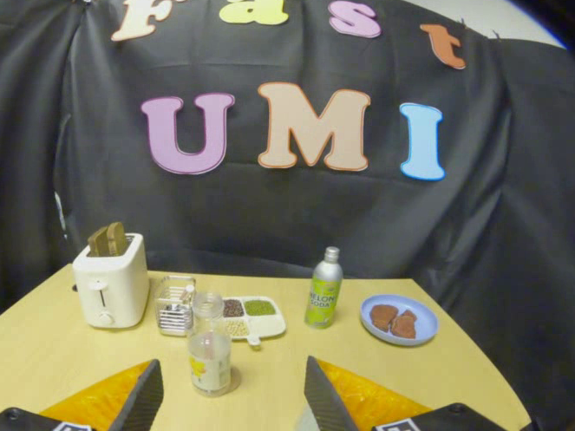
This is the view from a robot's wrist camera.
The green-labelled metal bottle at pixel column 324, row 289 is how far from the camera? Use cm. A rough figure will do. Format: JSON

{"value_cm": 54}

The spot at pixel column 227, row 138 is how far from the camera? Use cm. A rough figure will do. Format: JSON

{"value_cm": 85}

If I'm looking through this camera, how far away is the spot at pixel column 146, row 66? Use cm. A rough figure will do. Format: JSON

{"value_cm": 78}

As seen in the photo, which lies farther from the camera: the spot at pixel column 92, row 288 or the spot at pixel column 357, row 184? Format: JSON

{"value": "spot at pixel column 357, row 184"}

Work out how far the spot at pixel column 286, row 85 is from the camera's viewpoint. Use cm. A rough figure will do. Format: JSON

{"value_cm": 83}

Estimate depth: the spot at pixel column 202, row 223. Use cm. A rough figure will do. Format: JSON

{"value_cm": 89}

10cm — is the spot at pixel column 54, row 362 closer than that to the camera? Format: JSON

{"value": false}

